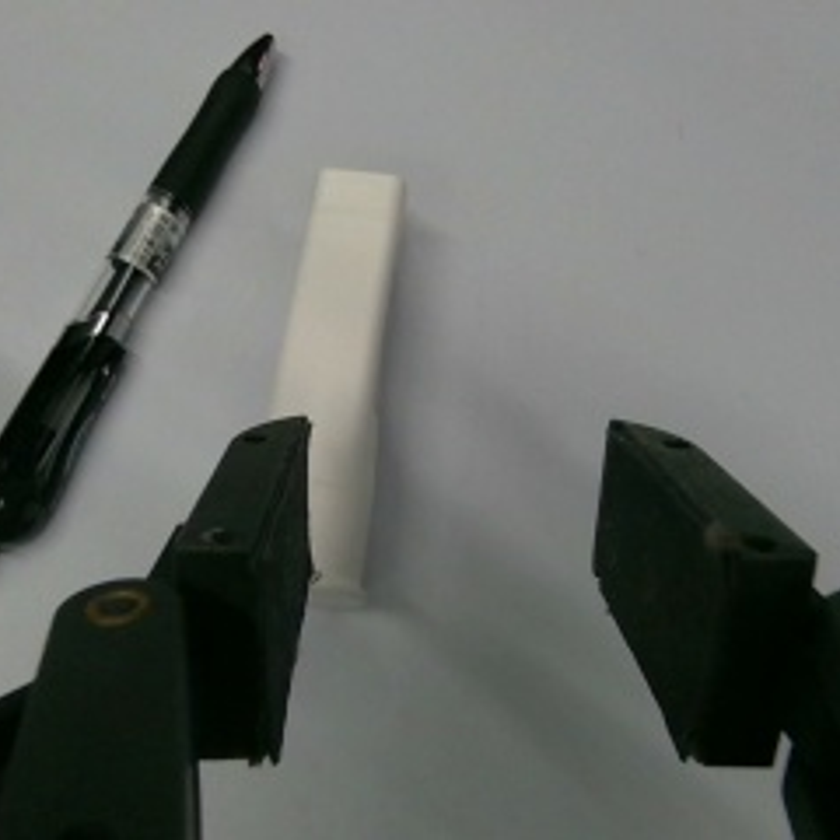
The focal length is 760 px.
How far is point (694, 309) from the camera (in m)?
0.17
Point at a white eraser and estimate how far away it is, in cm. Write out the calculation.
Location: (341, 288)
Endpoints: (279, 383), (373, 391)
Span in pixels = sqrt((373 - 279)^2 + (391 - 383)^2) = 94 px
Real span: about 1.8 cm
Depth = focal length * real span / span in pixels = 760 * 1.8 / 94 = 14.6 cm
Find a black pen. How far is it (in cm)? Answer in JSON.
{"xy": [8, 505], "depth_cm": 14.9}
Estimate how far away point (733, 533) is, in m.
0.07
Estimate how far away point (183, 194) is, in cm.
17.2
